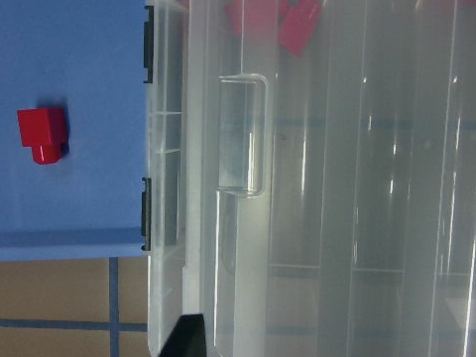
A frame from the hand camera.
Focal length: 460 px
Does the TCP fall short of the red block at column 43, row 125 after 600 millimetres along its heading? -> no
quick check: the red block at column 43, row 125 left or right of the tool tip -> Left, as far as I can tell.
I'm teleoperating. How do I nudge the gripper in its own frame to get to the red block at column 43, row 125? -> Shift 280 millimetres left, 54 millimetres up and 307 millimetres forward.
